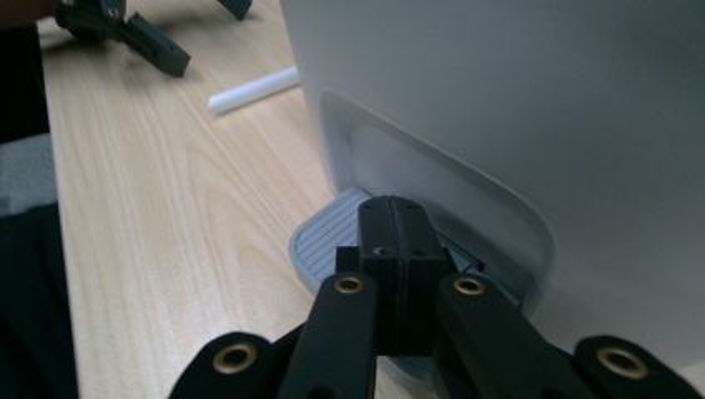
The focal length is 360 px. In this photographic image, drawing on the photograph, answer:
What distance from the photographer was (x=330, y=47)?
0.086 meters

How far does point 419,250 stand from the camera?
77 millimetres

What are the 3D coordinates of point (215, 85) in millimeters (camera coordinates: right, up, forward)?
(-91, 77, 242)

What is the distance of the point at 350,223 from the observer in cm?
10.6

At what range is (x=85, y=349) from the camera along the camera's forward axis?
13.2 cm

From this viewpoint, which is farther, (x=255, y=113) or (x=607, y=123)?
(x=255, y=113)

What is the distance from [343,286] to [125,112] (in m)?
0.229

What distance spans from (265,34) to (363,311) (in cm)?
27.9

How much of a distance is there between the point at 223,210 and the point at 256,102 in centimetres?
8.6

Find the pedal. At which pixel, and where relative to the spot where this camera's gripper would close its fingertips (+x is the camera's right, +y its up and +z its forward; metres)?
[328,238], offset (-0.015, -0.002, -0.011)

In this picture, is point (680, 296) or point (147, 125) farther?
point (147, 125)

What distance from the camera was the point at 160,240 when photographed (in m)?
0.162

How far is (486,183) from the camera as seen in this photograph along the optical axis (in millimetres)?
76

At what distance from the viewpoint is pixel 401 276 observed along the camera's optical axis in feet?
0.247

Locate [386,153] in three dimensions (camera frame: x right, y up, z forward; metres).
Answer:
(0.011, 0.014, 0.108)

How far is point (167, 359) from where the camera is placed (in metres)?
0.127

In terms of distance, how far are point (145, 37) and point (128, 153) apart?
0.084m

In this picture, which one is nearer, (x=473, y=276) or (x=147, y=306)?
(x=473, y=276)
